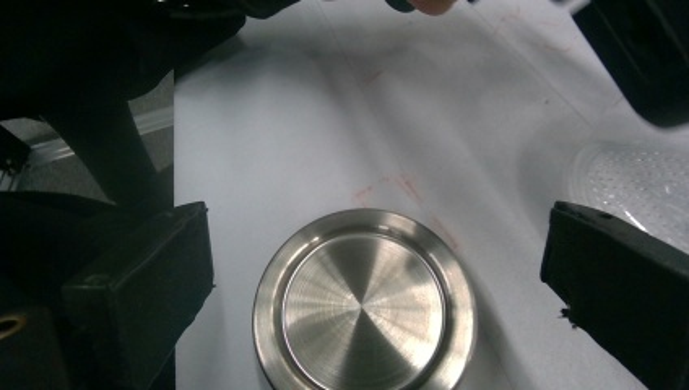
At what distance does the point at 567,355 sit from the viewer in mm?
117

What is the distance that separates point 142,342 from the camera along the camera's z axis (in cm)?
6.3

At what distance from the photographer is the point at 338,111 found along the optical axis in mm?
191

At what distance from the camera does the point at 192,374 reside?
4.94 inches

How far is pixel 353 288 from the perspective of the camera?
0.118 meters

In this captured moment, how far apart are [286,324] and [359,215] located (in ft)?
0.150

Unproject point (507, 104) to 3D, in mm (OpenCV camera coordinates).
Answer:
(84, -46, 181)

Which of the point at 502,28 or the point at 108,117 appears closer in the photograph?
the point at 502,28

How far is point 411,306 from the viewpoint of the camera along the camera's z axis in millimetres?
112

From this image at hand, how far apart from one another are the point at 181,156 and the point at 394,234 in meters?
0.123

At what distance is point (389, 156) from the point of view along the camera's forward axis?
171 mm

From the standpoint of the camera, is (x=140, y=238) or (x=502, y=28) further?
(x=502, y=28)

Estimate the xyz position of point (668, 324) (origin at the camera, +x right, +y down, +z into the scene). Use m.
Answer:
(0.057, 0.023, 0.062)

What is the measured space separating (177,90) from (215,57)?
0.034m

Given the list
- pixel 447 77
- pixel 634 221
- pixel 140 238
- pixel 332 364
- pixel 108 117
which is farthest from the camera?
pixel 108 117

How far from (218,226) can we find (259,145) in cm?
4.9

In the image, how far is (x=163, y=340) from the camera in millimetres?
70

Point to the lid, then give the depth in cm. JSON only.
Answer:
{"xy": [364, 299], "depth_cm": 11.5}
